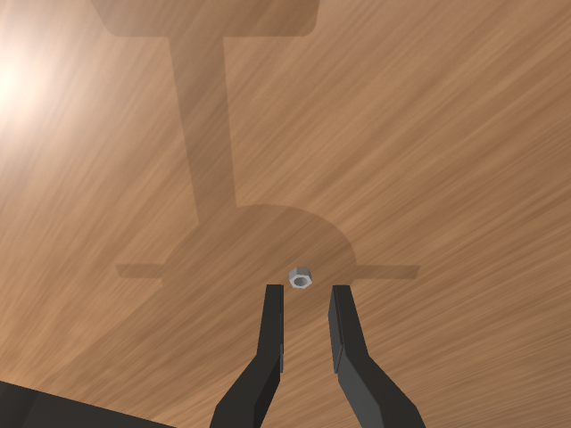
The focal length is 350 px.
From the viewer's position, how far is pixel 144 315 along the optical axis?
0.192 m

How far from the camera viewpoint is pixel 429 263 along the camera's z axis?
167 millimetres

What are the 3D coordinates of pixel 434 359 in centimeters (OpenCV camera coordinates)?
(9.6, 9.4, 22.7)

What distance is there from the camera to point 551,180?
13.7 cm

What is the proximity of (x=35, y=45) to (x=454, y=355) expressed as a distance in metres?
0.258

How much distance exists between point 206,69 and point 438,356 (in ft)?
0.707

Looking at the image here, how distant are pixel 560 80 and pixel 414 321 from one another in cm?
13.5

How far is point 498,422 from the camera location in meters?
0.298

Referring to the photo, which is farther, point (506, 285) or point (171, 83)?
point (506, 285)

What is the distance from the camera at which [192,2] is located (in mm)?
97

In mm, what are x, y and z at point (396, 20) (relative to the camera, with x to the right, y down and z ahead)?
(32, -55, 100)

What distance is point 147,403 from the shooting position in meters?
0.265

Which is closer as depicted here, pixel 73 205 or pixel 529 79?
pixel 529 79

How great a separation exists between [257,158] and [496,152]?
87mm

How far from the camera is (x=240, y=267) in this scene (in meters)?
0.168

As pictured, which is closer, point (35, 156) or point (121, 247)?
point (35, 156)

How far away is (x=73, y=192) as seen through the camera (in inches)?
5.42
